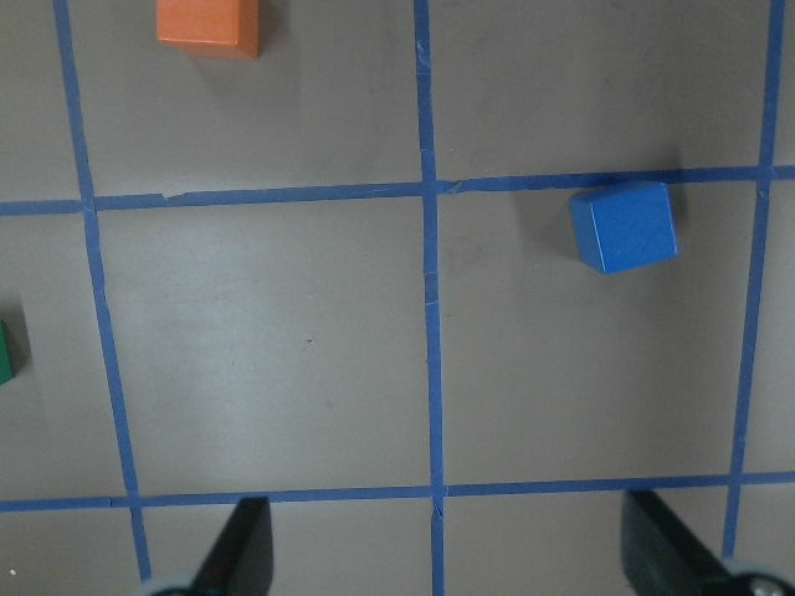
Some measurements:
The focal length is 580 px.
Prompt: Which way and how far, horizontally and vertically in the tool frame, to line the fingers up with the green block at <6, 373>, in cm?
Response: Go 31.0 centimeters left and 3.0 centimeters down.

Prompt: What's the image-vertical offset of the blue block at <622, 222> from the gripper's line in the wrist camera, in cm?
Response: I'd say 8.2 centimeters up.

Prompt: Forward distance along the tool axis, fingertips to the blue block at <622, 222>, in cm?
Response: 21.3 centimeters forward.

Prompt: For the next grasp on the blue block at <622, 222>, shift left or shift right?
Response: The answer is right.

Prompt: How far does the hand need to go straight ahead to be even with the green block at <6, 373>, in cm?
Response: 27.2 centimeters more.

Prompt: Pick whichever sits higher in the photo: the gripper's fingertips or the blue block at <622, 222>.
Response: The blue block at <622, 222> is higher in the photo.

